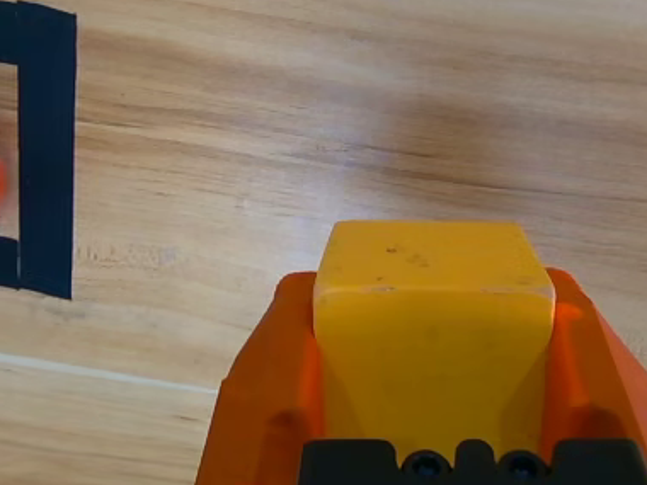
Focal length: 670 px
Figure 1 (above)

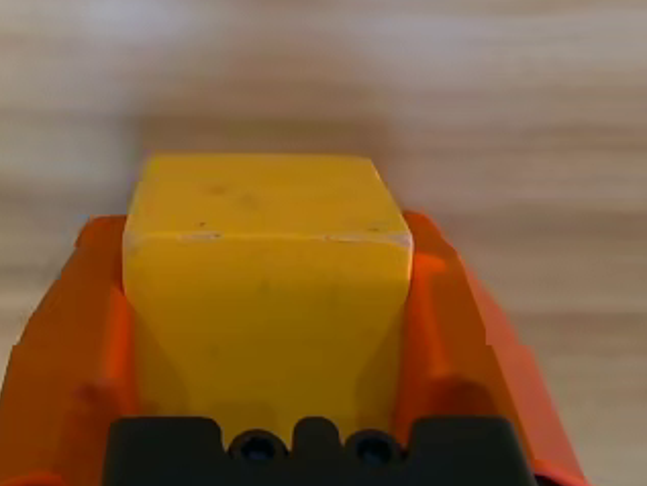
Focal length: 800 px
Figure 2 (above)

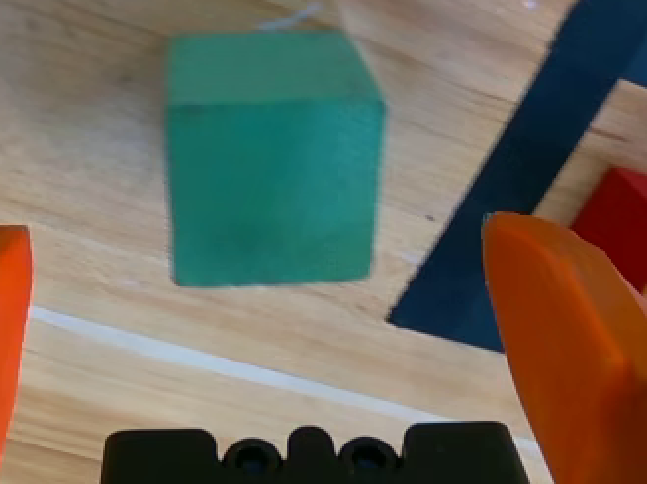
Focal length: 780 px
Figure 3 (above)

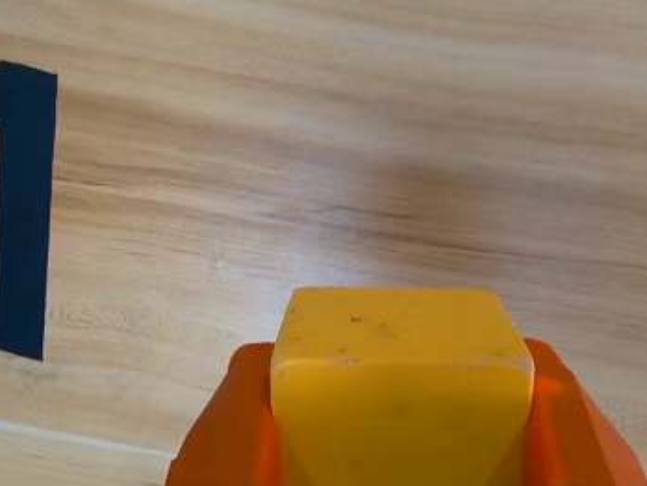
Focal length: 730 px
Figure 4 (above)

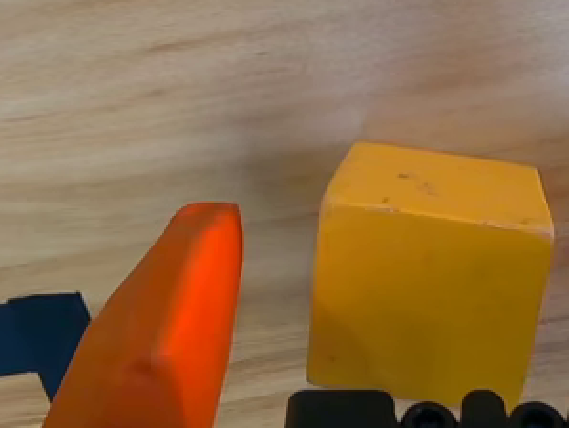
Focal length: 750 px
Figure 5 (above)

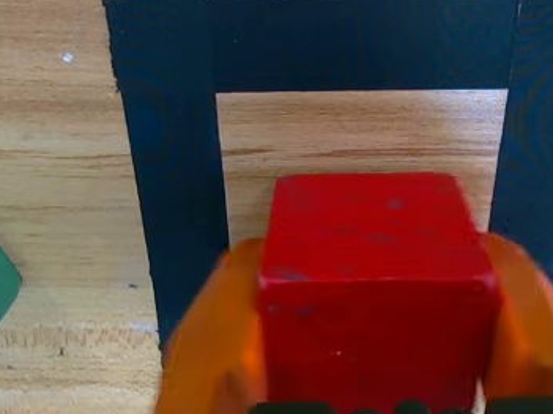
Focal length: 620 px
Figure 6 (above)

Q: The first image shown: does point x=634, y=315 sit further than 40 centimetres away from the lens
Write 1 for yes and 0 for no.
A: 0
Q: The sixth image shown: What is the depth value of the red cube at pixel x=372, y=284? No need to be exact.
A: About 10 centimetres.
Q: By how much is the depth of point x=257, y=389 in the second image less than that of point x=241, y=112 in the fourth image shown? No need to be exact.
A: 12 centimetres.
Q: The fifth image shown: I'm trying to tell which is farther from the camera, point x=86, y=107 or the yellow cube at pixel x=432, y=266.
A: Point x=86, y=107.
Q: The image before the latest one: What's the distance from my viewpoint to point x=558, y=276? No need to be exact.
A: About 16 centimetres.
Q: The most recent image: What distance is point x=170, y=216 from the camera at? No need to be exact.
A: About 15 centimetres.
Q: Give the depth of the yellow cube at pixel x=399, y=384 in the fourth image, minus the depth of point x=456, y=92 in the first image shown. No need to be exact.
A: -10 centimetres.
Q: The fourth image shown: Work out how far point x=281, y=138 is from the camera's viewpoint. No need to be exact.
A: About 25 centimetres.
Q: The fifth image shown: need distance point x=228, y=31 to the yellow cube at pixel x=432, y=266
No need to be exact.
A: About 7 centimetres.
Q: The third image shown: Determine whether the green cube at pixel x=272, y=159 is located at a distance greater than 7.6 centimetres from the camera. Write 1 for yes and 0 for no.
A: 1
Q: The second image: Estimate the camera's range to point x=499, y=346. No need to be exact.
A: About 11 centimetres.
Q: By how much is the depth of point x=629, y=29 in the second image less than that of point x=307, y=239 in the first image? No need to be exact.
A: 8 centimetres.
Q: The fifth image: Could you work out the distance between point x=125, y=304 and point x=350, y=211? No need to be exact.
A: About 4 centimetres.
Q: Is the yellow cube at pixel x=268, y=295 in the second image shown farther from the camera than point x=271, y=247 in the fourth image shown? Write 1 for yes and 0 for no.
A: 0
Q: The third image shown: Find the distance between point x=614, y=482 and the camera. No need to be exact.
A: About 11 centimetres.
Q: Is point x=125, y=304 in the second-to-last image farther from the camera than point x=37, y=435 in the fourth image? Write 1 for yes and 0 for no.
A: 0
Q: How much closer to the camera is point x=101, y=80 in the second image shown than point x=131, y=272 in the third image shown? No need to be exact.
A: 5 centimetres.
